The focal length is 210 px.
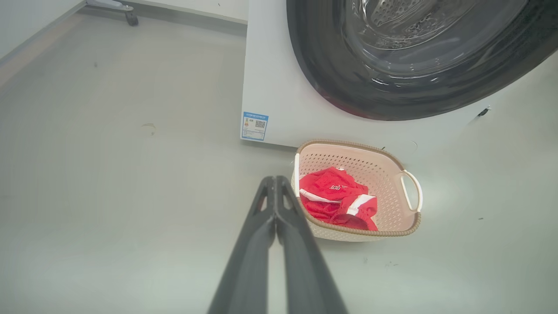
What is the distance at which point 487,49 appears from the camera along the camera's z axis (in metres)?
0.387

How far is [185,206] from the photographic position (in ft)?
1.872

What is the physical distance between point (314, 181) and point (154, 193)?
443 mm

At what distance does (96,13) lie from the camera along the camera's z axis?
3.271 ft

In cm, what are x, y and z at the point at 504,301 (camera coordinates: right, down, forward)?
(65.9, 39.4, 58.6)

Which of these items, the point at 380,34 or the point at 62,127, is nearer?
the point at 380,34

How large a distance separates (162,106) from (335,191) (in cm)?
65.4

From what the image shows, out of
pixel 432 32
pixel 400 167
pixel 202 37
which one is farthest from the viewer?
pixel 202 37

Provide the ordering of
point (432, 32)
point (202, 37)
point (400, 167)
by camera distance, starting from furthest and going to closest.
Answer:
point (202, 37), point (400, 167), point (432, 32)

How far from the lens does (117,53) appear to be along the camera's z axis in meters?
0.868

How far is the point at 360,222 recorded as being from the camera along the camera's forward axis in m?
0.515

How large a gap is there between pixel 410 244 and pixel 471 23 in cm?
56.3

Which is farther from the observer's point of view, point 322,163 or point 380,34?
point 322,163

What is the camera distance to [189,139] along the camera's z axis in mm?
693

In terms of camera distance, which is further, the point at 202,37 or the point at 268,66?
the point at 202,37

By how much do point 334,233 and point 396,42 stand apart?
42.5 cm

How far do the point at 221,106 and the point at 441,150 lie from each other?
3.028 ft

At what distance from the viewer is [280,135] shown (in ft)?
2.188

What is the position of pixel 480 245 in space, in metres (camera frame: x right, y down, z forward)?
(0.657, 0.257, 0.678)

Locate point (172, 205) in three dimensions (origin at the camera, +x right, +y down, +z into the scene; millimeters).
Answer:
(-285, 101, 566)

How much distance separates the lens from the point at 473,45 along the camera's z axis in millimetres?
397

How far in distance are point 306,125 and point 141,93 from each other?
2.015ft

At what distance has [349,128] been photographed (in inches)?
24.52
